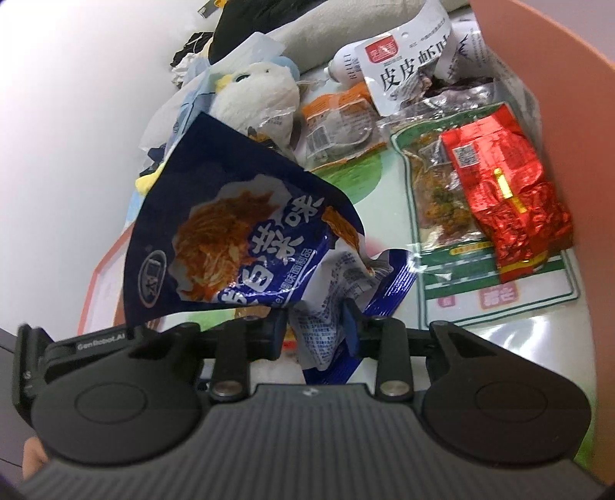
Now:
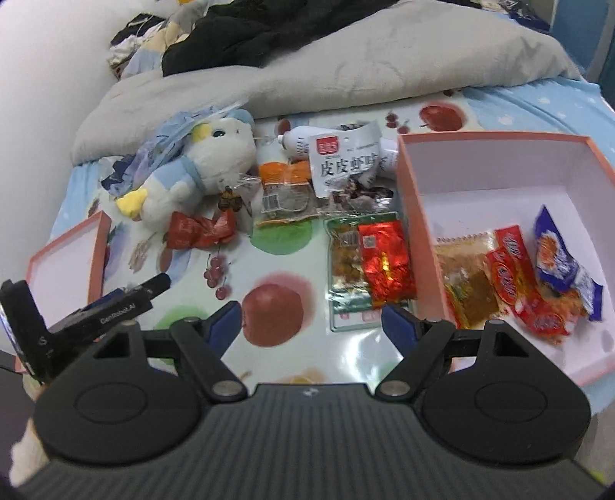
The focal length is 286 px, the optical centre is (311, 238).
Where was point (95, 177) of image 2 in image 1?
hidden
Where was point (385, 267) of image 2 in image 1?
[507, 194]
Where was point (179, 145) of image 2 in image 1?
[201, 106]
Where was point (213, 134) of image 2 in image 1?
[236, 79]
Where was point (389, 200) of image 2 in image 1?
[489, 89]
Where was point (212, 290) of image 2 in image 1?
hidden
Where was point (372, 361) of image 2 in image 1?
hidden
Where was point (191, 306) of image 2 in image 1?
hidden
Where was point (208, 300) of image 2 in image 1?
hidden
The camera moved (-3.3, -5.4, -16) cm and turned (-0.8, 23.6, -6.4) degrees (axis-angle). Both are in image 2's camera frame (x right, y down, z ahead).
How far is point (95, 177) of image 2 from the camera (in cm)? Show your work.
In image 1: hidden, so can't triangulate
Estimated depth: about 61.0 cm
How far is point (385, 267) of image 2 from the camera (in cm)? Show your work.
In image 1: (507, 194)
Lens distortion: too large to triangulate
Estimated depth: about 33.3 cm
